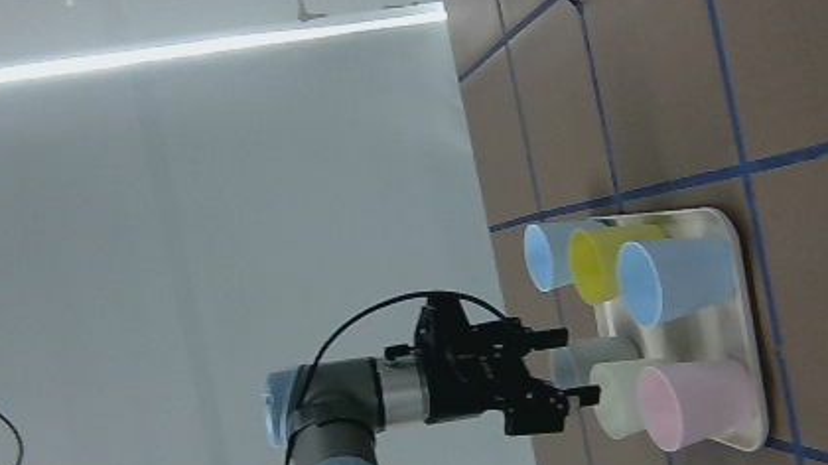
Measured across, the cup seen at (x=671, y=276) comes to 7 cm.
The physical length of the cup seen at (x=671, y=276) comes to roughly 10 cm.
